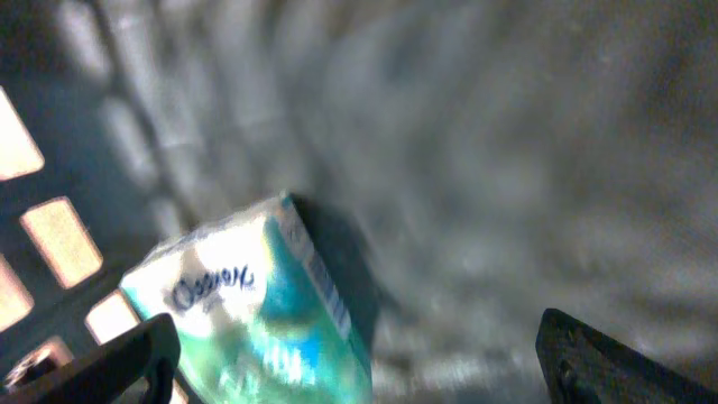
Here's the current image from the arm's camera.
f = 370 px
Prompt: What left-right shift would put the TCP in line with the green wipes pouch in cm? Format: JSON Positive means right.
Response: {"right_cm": -3.5}

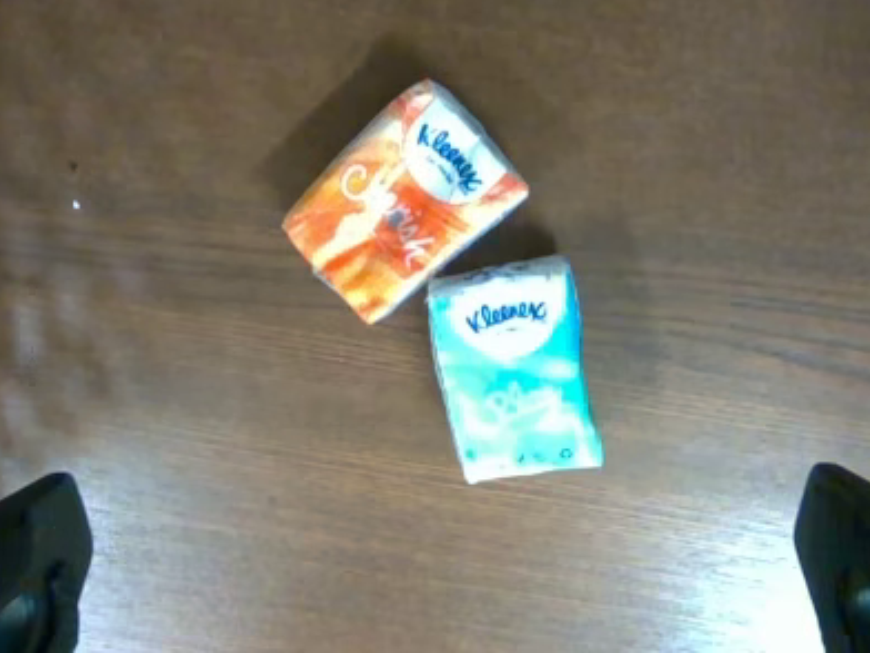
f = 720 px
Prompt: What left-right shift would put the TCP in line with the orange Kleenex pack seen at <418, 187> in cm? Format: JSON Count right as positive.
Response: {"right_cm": -1.0}

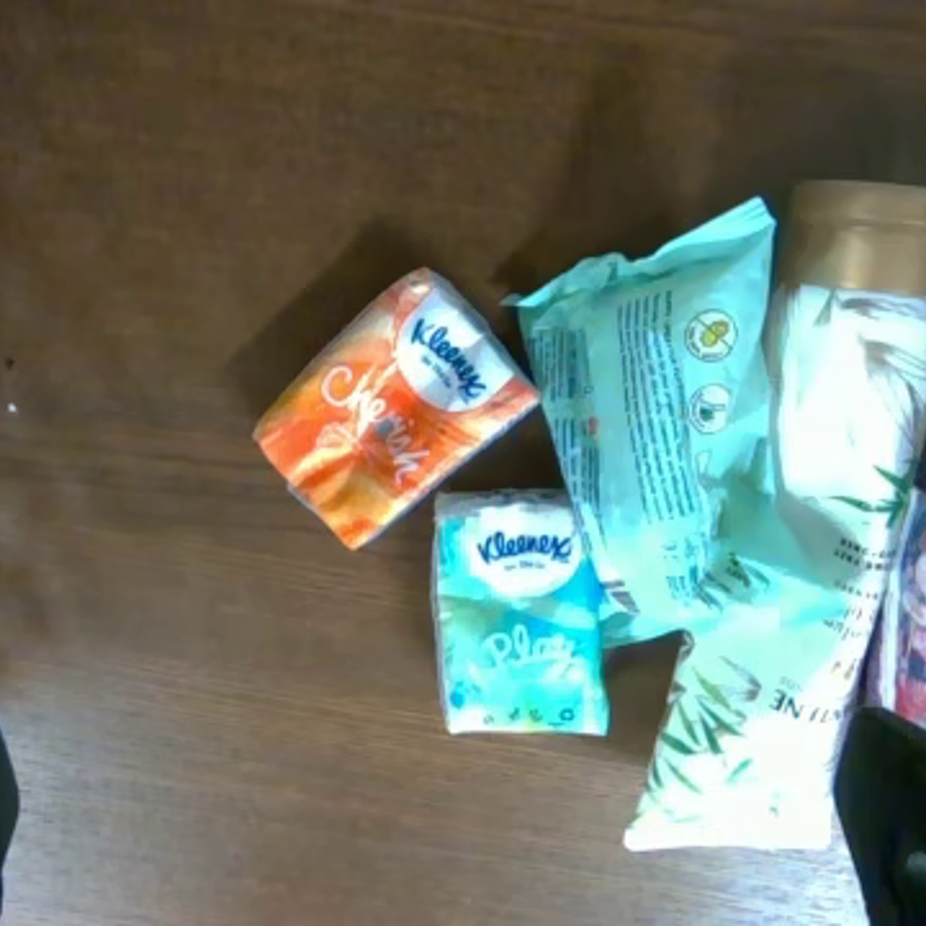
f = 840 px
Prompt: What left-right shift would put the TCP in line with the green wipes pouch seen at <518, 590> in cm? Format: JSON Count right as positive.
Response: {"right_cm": 2.6}

